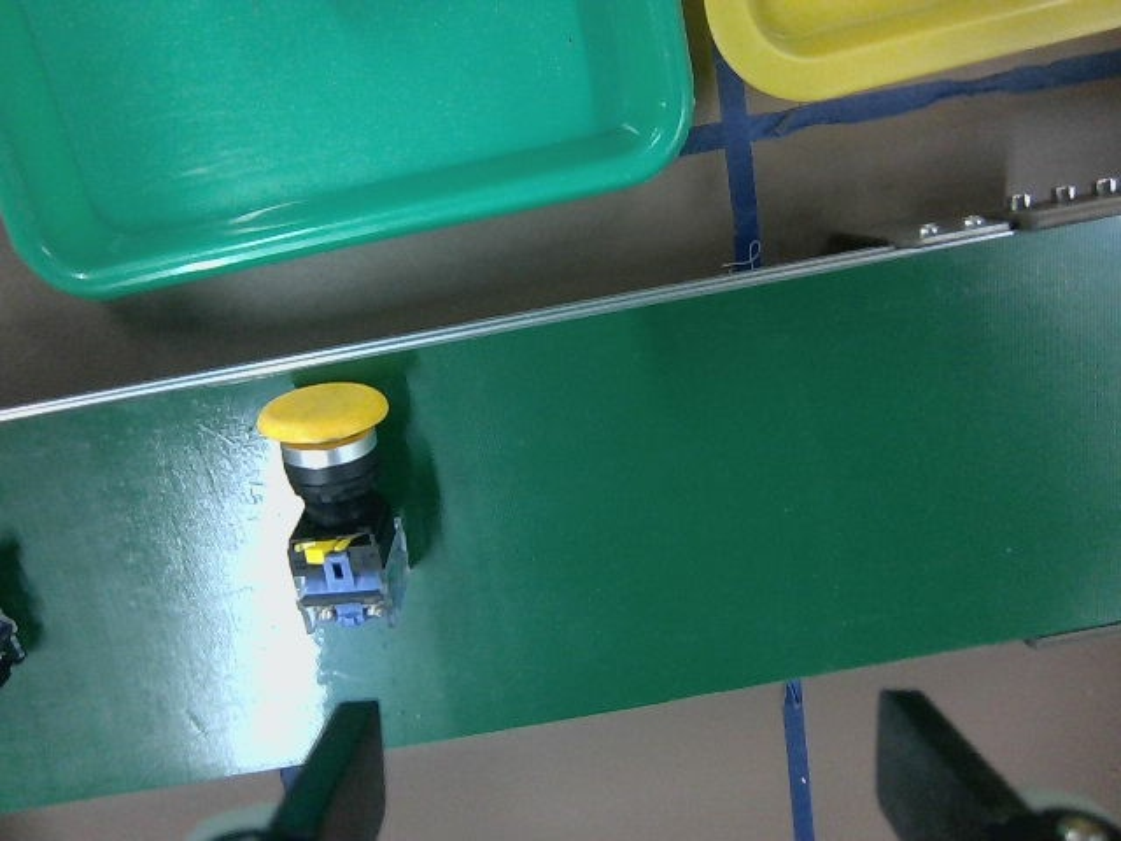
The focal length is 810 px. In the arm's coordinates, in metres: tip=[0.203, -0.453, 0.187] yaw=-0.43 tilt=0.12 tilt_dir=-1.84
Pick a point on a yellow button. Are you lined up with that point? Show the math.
Yellow button: pixel (317, 416)
Spot straight below the gripper: (592, 509)
Gap right in the picture ≈ -0.084 m
Gap up in the picture ≈ 0.040 m
Picture right, in the arm's axes = (cos(yaw), sin(yaw)) = (cos(-0.43), sin(-0.43)) = (0.909, -0.417)
Picture up, in the arm's axes = (-sin(yaw), cos(yaw)) = (0.417, 0.909)
Move = gap right · picture right + gap up · picture up = -0.084 · (0.909, -0.417) + 0.040 · (0.417, 0.909) = (-0.060, 0.071) m
Goal = tip + move = (0.203, -0.453) + (-0.060, 0.071) = (0.143, -0.382) m
Distance to move = √((-0.060)² + 0.071²) = 0.093 m
Lined up (within 0.02 m)? 0.093 ≥ 0.02, so no
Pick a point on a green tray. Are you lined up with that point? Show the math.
Green tray: pixel (184, 141)
Spot straight below the gripper: (592, 509)
Gap right in the picture ≈ -0.150 m
Gap up in the picture ≈ 0.129 m
Picture right, in the arm's axes = (cos(yaw), sin(yaw)) = (cos(-0.43), sin(-0.43)) = (0.909, -0.417)
Picture up, in the arm's axes = (-sin(yaw), cos(yaw)) = (0.417, 0.909)
Move = gap right · picture right + gap up · picture up = -0.150 · (0.909, -0.417) + 0.129 · (0.417, 0.909) = (-0.083, 0.180) m
Goal = tip + move = (0.203, -0.453) + (-0.083, 0.180) = (0.120, -0.273) m
Distance to move = √((-0.083)² + 0.180²) = 0.198 m
Lined up (within 0.02 m)? 0.198 ≥ 0.02, so no
